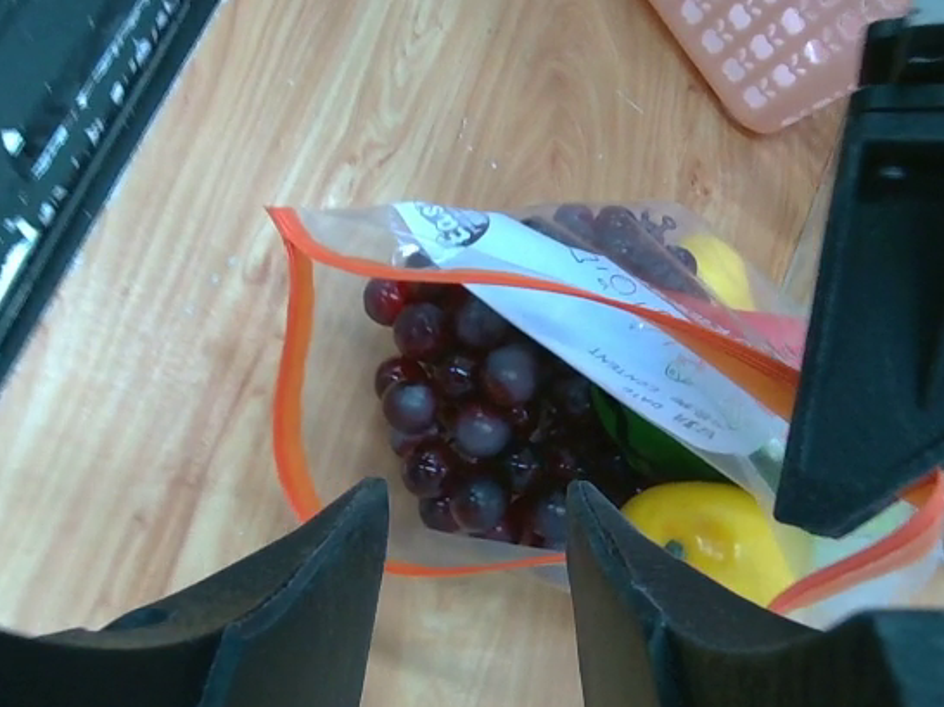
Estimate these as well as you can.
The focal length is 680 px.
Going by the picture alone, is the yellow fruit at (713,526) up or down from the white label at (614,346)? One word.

Down

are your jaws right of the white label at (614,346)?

No

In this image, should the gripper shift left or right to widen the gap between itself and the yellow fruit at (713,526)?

Left

